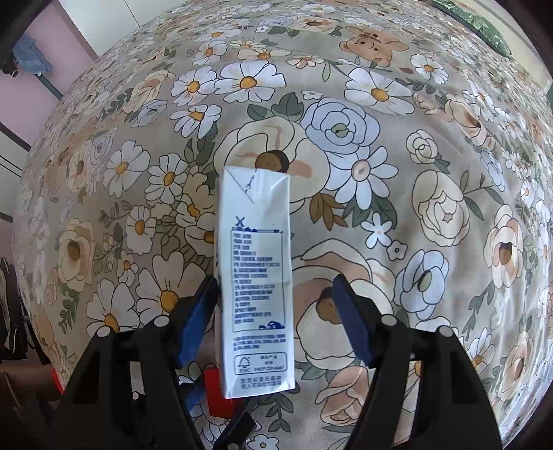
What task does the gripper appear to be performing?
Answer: Picking up or placing an object
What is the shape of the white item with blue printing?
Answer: A long rectangular box
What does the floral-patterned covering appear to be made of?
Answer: Fabric
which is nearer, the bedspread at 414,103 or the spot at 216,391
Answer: The spot at 216,391.
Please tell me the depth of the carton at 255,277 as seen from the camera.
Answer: 10.2 centimeters.
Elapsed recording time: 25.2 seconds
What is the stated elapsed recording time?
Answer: 25.2 seconds
